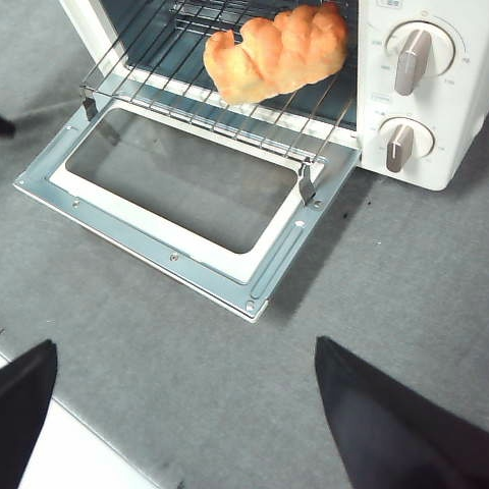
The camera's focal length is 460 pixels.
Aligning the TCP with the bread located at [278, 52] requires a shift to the right.
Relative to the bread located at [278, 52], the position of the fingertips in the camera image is lower.
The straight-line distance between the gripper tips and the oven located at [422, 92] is 9.6 inches.
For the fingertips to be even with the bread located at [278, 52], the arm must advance 10.2 inches.
